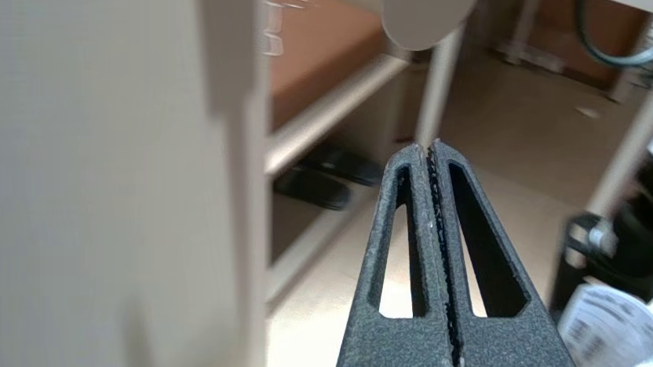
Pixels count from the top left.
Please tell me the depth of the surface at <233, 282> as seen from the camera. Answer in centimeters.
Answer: 71 centimeters
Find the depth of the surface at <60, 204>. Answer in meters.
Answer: 0.40 meters
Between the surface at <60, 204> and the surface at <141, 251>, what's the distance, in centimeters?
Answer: 12 centimeters
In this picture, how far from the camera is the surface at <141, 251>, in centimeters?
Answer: 51 centimeters
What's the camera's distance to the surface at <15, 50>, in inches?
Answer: 13 inches
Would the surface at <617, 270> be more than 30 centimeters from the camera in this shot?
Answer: yes
